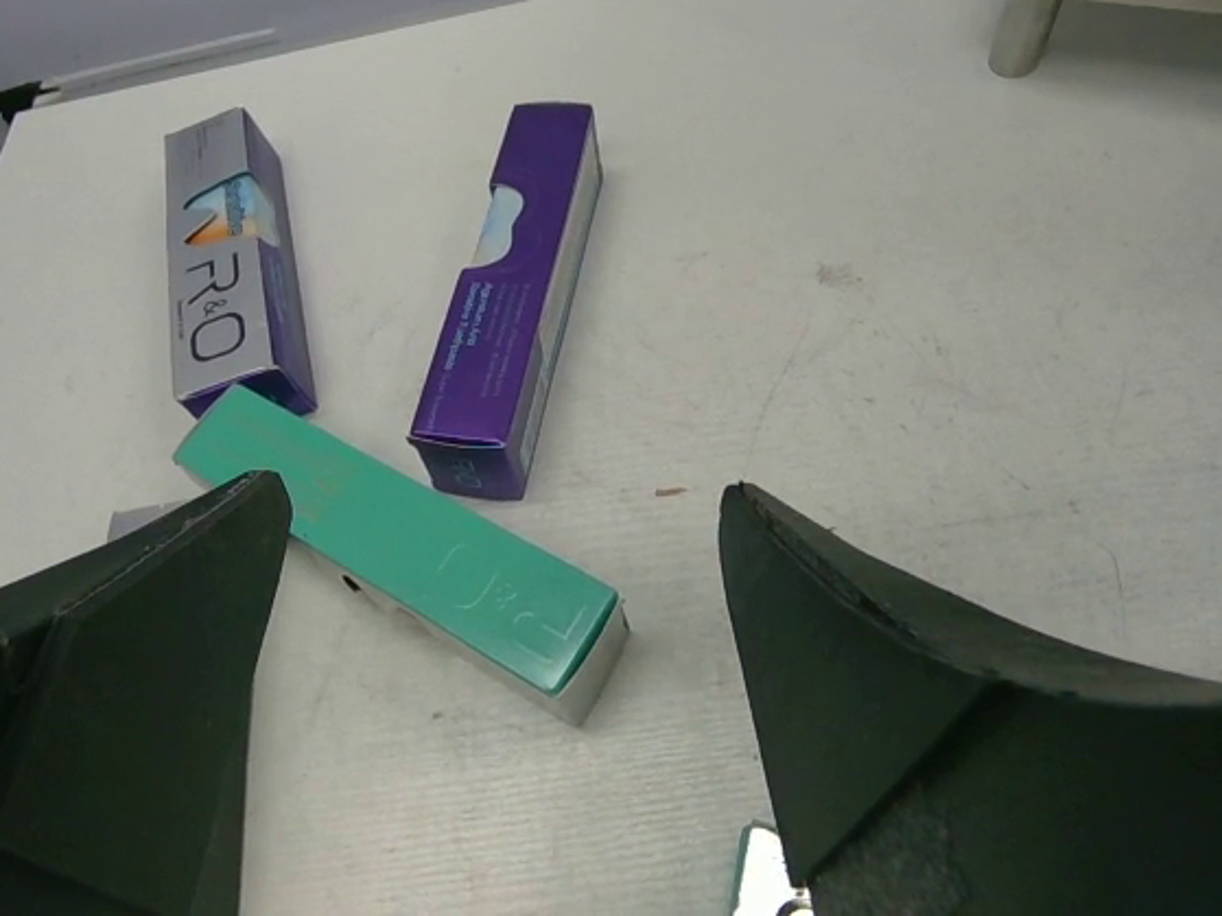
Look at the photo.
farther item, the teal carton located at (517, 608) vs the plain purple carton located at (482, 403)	the plain purple carton
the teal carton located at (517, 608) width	1.7 inches
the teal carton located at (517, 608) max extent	7.5 inches
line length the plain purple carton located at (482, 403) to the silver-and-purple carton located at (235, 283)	5.9 inches
